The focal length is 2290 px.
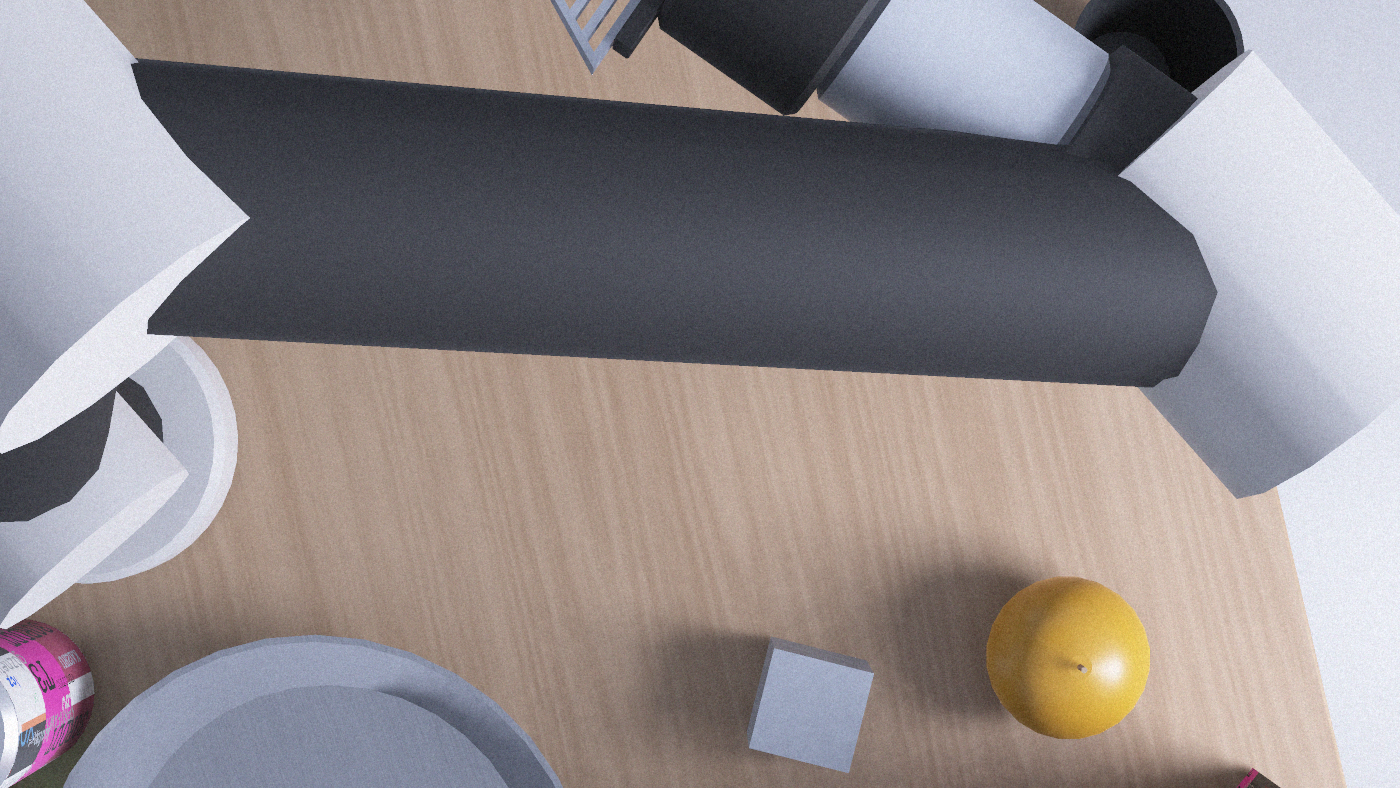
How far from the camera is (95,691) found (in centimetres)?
101.9

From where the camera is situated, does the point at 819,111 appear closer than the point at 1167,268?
No

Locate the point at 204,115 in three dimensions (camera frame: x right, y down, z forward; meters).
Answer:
(-0.123, -0.069, 0.571)

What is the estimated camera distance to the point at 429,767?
1016 millimetres

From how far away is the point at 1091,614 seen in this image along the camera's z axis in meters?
0.96

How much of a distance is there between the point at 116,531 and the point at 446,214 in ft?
1.15

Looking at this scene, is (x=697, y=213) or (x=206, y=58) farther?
(x=206, y=58)

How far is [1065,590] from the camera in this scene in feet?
3.19

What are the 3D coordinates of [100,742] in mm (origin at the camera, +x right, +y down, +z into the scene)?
(-255, 148, 975)

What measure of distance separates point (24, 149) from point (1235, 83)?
1.099 feet

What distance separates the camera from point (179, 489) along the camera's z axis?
0.98 meters

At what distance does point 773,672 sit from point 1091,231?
38.1 cm

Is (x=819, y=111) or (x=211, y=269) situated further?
(x=819, y=111)

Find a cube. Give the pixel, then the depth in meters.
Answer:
(809,704), 0.976 meters

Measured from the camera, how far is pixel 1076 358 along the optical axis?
65.6 centimetres

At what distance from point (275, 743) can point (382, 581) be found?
0.281ft

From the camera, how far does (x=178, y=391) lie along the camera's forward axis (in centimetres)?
98.3

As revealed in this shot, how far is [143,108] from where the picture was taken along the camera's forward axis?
1.851 ft
